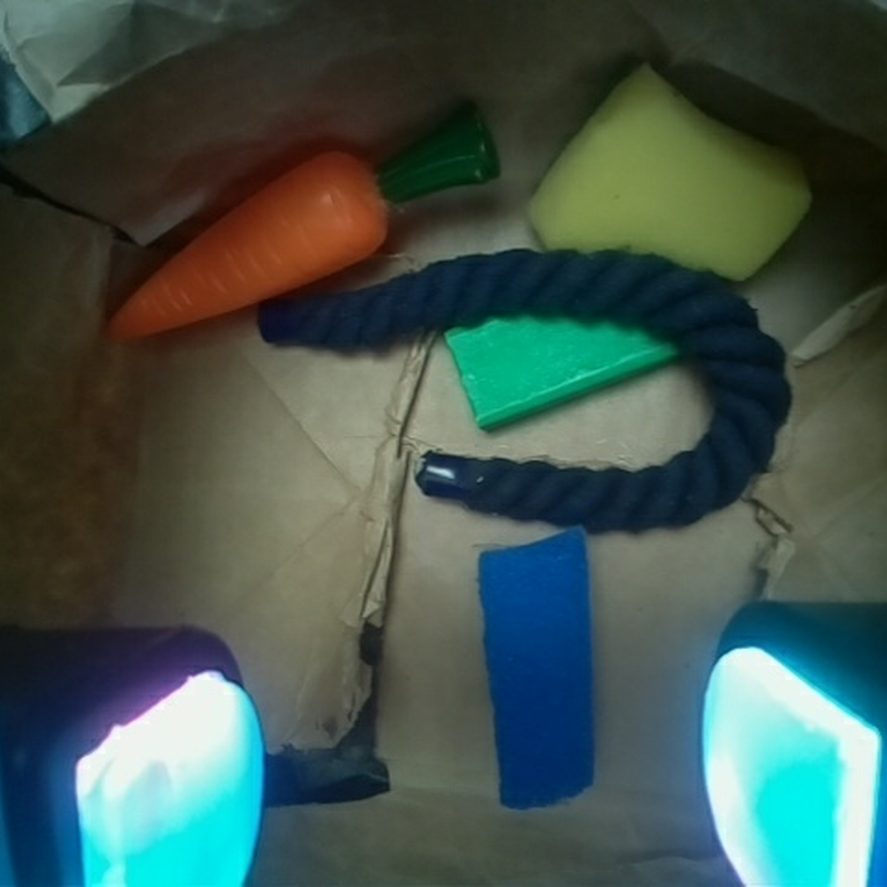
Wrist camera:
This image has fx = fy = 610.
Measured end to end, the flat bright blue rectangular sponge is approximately 6.9 centimetres.
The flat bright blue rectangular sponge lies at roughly 15.7 centimetres from the camera.
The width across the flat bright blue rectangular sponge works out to 2.7 centimetres.
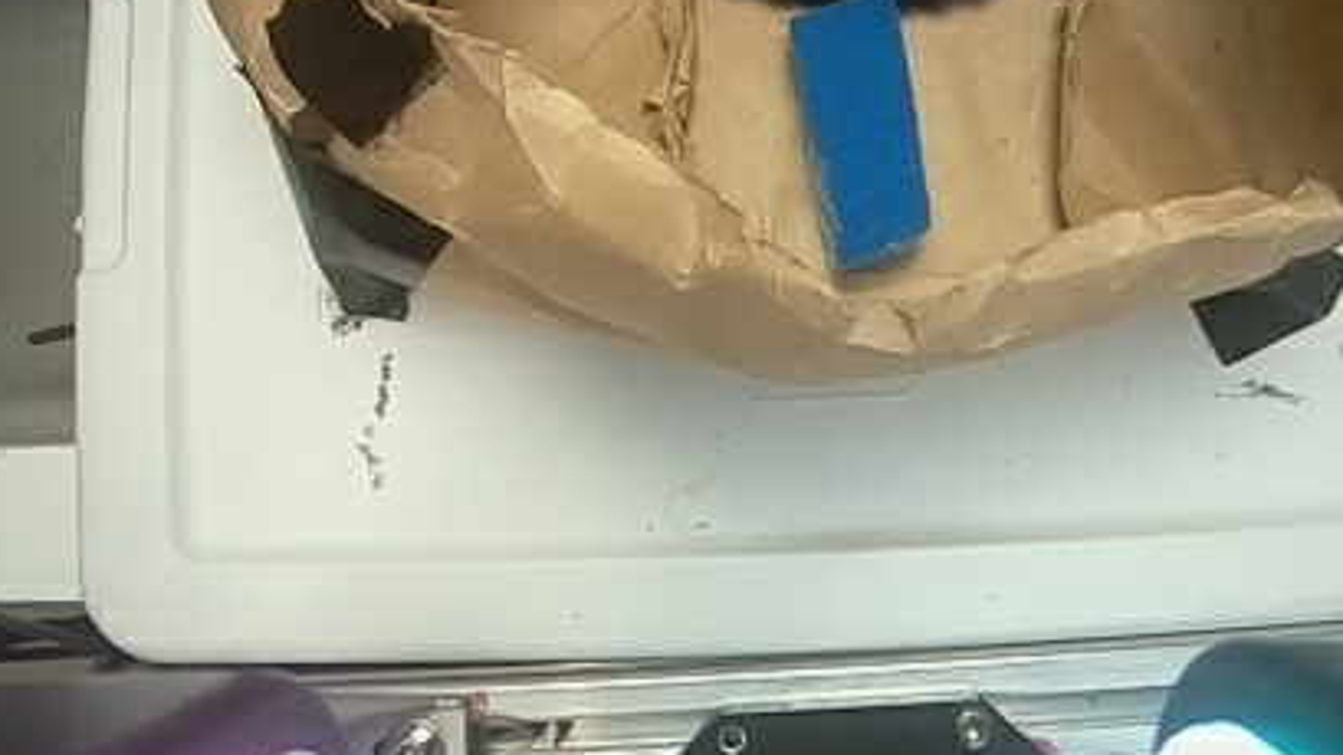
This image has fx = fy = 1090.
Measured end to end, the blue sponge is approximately 7.0 centimetres.
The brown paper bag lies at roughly 18.0 centimetres from the camera.
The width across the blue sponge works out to 2.9 centimetres.
